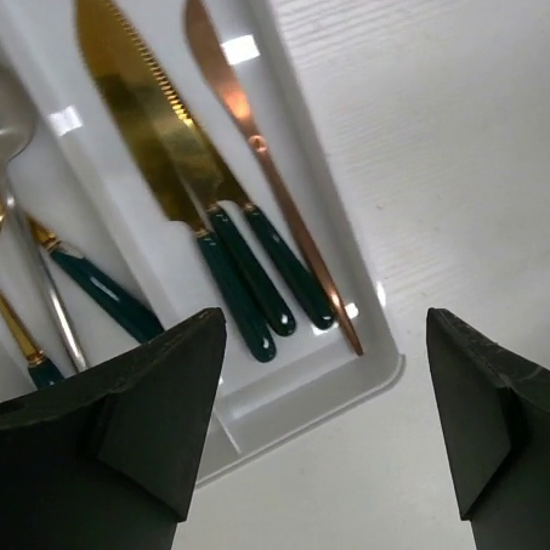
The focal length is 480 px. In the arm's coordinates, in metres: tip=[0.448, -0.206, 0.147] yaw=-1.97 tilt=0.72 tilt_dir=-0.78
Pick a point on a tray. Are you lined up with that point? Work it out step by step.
Tray: pixel (77, 177)
Going straight down, the gripper lands at: (265, 250)
Gap right in the picture ≈ -0.087 m
Gap up in the picture ≈ 0.041 m
Picture right, in the arm's axes = (cos(yaw), sin(yaw)) = (cos(-1.97), sin(-1.97)) = (-0.389, -0.921)
Picture up, in the arm's axes = (-sin(yaw), cos(yaw)) = (0.921, -0.389)
Move = gap right × picture right + gap up × picture up = -0.087 × (-0.389, -0.921) + 0.041 × (0.921, -0.389) = (0.072, 0.064) m
Target = tip + move = (0.448, -0.206) + (0.072, 0.064) = (0.520, -0.142) m
Length of the move = √(0.072² + 0.064²) = 0.096 m
Lined up (within 0.02 m)? 0.096 ≥ 0.02, so no
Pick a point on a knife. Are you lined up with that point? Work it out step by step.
Knife: pixel (217, 71)
Going straight down, the gripper lands at: (265, 250)
Gap right in the picture ≈ -0.019 m
Gap up in the picture ≈ 0.090 m
Picture right, in the arm's axes = (cos(yaw), sin(yaw)) = (cos(-1.97), sin(-1.97)) = (-0.389, -0.921)
Picture up, in the arm's axes = (-sin(yaw), cos(yaw)) = (0.921, -0.389)
Move = gap right × picture right + gap up × picture up = -0.019 × (-0.389, -0.921) + 0.090 × (0.921, -0.389) = (0.090, -0.018) m
Target = tip + move = (0.448, -0.206) + (0.090, -0.018) = (0.538, -0.224) m
Length of the move = √(0.090² + (-0.018)²) = 0.092 m
Lined up (within 0.02 m)? 0.092 ≥ 0.02, so no
